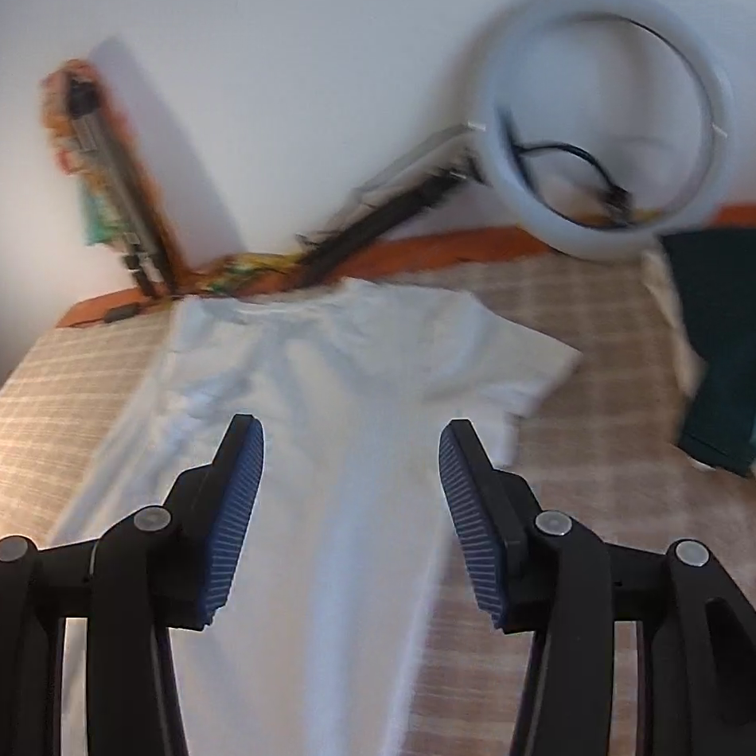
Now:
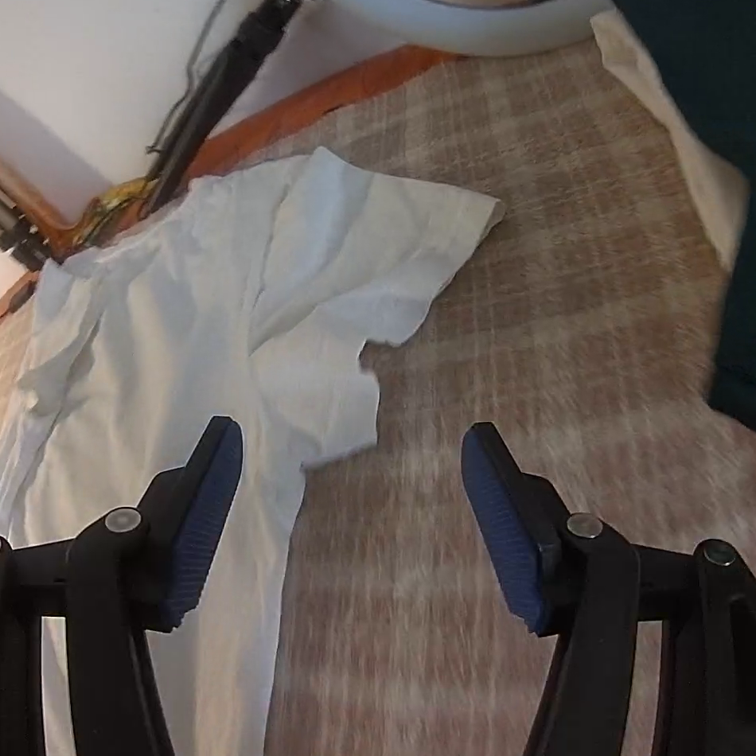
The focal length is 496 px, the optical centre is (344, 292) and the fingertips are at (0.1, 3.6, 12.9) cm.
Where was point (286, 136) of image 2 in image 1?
[426, 269]
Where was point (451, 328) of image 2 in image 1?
[547, 413]
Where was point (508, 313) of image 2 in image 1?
[577, 410]
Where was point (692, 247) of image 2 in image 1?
[671, 393]
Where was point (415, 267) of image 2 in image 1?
[530, 378]
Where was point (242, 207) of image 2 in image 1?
[400, 313]
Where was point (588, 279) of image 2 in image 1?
[617, 399]
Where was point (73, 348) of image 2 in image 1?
[231, 374]
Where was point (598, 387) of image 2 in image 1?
[617, 449]
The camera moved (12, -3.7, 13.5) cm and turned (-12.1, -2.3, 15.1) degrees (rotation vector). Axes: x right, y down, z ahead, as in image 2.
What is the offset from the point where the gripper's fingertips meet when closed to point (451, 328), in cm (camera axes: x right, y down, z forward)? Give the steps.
In image 1: (547, 413)
Lens distortion: too large to triangulate
Depth by eye ≈ 17.6 cm
Right of the camera = (x - centre x) · depth / focal length = (451 - 344) · 17.6 / 496 = 3.8 cm
Down from the camera = (y - centre y) · depth / focal length = (328 - 292) · 17.6 / 496 = 1.3 cm
Offset = (right, down, depth) - fingertips = (3.8, 1.3, 17.6) - (0.1, 3.6, 12.9) = (3.7, -2.3, 4.7) cm
Between the fingers? no
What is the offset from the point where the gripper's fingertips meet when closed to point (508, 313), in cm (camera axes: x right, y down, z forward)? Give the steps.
In image 1: (577, 410)
Lens distortion: too large to triangulate
Depth by eye ≈ 16.8 cm
Right of the camera ≈ 5.8 cm
Down from the camera ≈ 0.7 cm
Offset = (right, down, depth) - fingertips = (5.8, 0.7, 16.8) - (0.1, 3.6, 12.9) = (5.7, -2.9, 3.9) cm
Between the fingers? no
